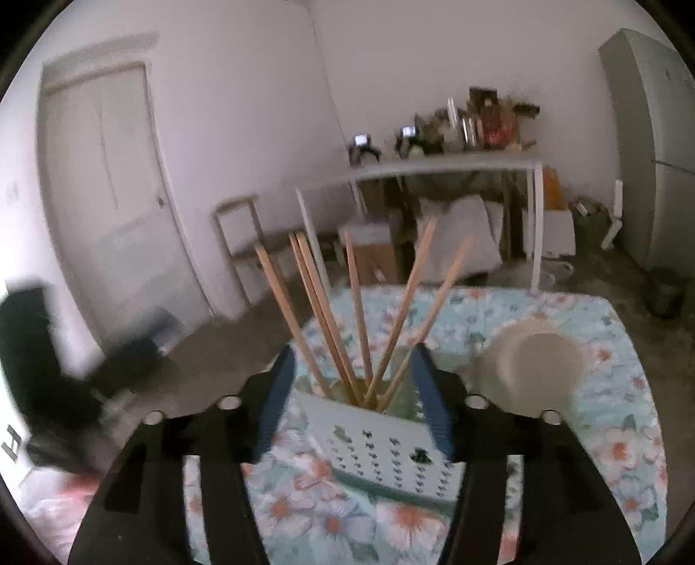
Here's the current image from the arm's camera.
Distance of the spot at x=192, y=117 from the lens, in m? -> 1.26
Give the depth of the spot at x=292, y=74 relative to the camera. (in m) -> 1.75
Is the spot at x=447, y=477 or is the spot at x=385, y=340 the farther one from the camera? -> spot at x=385, y=340
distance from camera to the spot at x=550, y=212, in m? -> 1.33
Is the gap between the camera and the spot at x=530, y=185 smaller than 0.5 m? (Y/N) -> N.
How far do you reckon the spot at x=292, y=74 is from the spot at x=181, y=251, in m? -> 1.75
